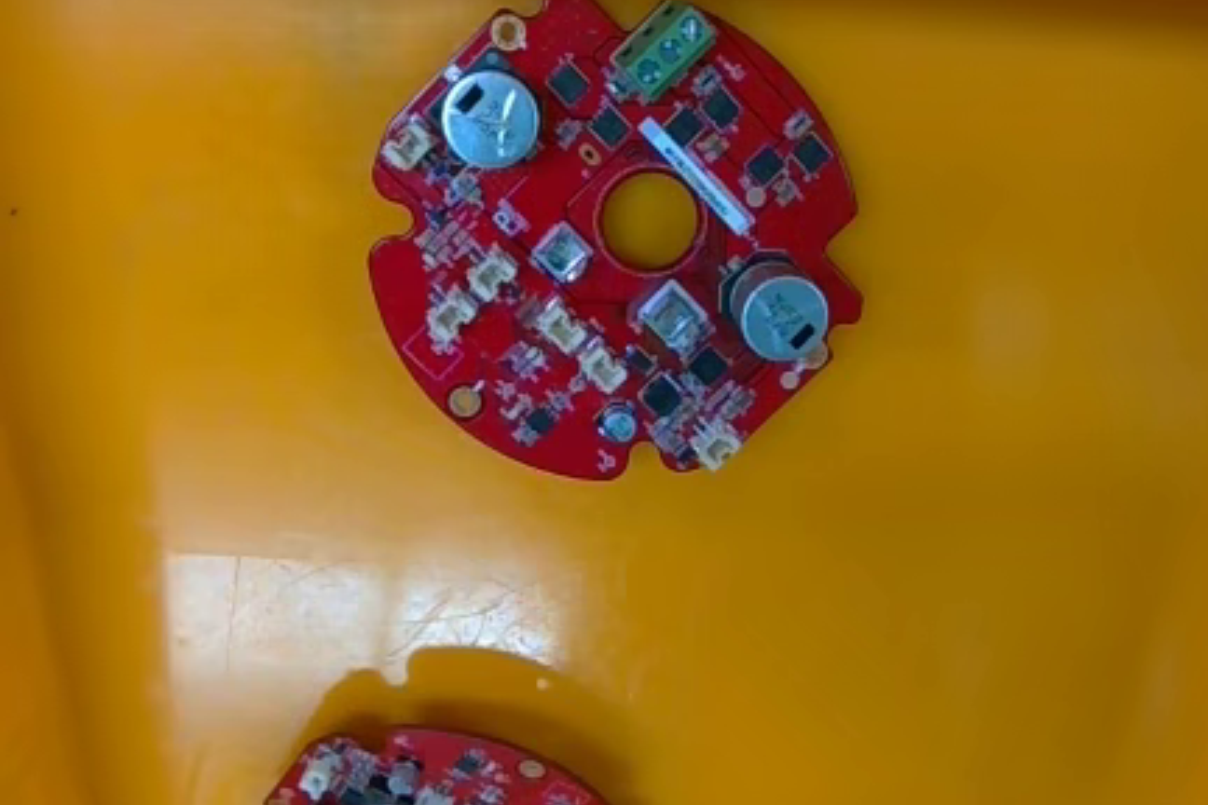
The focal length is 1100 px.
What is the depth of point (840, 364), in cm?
23.0
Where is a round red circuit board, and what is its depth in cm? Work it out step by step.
Location: (518, 308)
Edges: (441, 408), (781, 68)
Size in pixels = √((781 − 441)² + (408 − 68)²) = 481 px
Real size ≈ 9.1 cm
Depth = focal length × real size ÷ size in pixels = 1100 × 9.1 ÷ 481 = 20.8 cm
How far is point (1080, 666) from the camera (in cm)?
26.4
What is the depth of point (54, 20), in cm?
20.1
